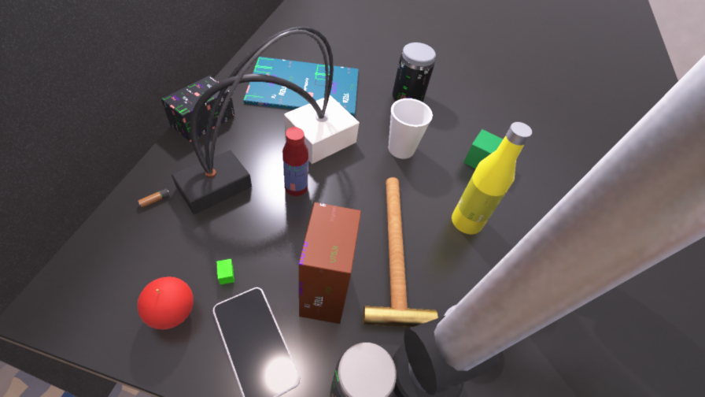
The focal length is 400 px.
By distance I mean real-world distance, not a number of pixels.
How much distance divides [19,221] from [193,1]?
72.3 centimetres

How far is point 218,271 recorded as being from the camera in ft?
1.996

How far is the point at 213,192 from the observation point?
2.235 ft

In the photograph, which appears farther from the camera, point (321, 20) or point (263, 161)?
point (321, 20)

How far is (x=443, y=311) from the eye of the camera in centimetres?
62.9

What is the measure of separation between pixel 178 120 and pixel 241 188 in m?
0.194

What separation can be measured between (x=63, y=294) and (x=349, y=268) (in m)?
0.442

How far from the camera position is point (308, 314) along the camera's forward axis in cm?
58.8

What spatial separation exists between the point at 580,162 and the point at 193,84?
84.0 cm

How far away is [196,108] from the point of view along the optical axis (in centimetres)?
63.9

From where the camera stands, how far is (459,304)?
38.7cm

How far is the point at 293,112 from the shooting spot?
790 millimetres

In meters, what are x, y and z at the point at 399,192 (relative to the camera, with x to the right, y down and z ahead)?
(0.088, -0.011, 0.744)

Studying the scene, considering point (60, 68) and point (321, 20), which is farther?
point (321, 20)

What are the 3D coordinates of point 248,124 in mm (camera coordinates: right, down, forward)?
(-221, -156, 839)

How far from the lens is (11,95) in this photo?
2.317ft

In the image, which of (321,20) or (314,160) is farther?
(321,20)
